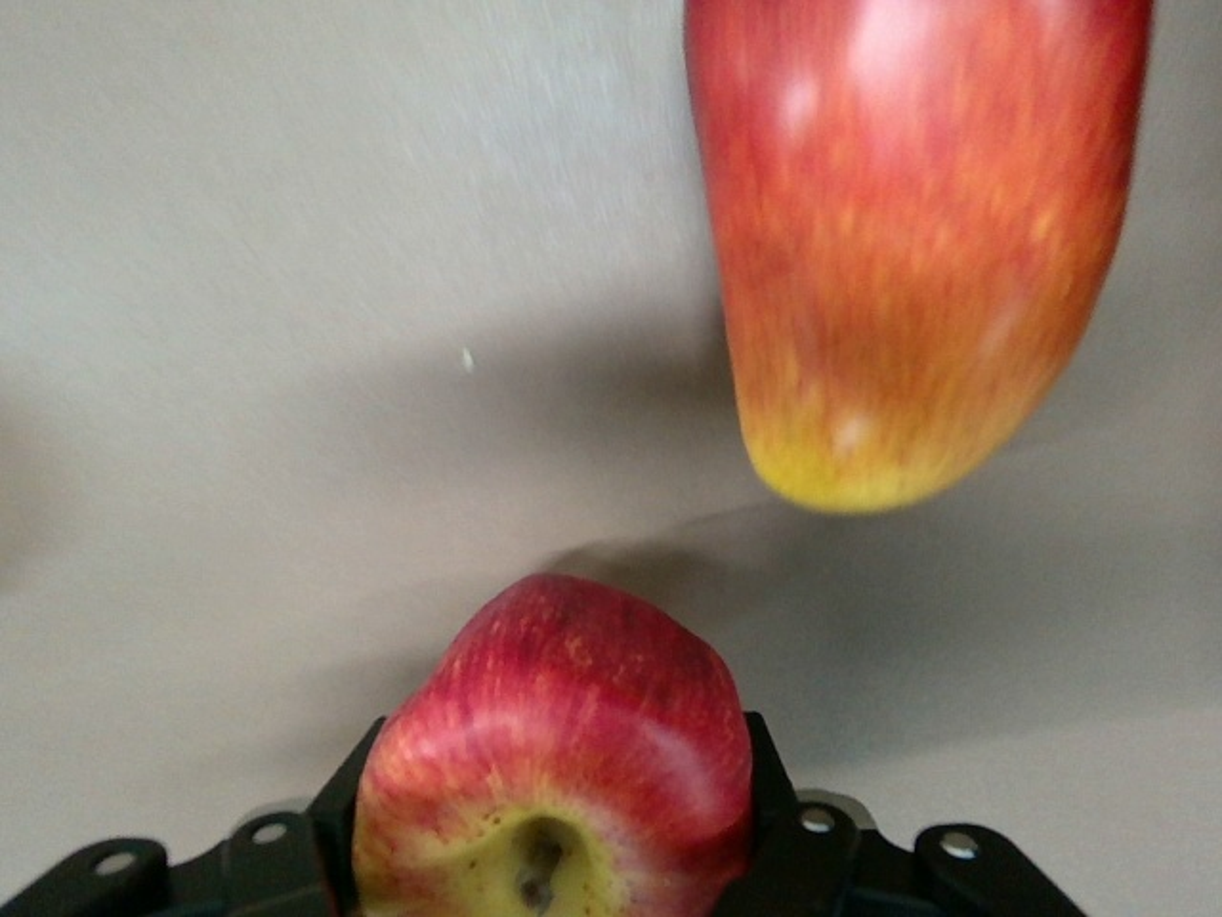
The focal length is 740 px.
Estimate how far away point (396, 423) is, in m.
0.168
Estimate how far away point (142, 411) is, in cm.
17.2
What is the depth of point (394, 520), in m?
0.176
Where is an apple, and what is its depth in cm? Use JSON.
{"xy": [919, 161], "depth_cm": 9.4}
